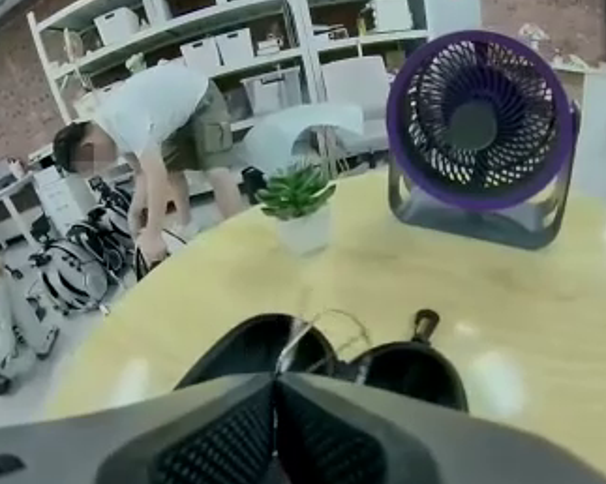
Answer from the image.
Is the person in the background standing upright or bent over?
Bent over
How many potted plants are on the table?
There is one potted plant on the table.
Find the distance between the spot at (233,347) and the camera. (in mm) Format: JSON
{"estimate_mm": 160}
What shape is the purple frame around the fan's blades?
Round
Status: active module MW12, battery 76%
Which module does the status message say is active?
MW12
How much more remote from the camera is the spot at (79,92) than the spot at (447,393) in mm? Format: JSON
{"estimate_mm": 1647}
